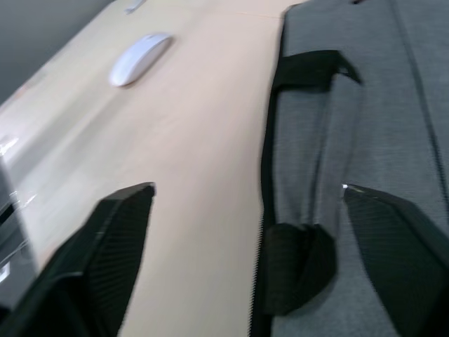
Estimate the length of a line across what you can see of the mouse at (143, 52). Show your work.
True span ≈ 11.5 cm
Opposite edges: (111, 85), (163, 33)
Apparent span = √((163 − 111)² + (85 − 33)²) = 74 px
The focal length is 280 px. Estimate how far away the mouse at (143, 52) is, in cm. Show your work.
Depth = focal length × true span ÷ apparent span = 280 × 11.5 ÷ 74 = 43.5 cm
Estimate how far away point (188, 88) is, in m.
0.323
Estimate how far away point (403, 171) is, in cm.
14.2
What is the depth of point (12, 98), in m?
0.575
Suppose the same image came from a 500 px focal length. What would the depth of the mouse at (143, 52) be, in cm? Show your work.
Depth = focal length × true span ÷ apparent span = 500 × 11.5 ÷ 74 = 77.7 cm
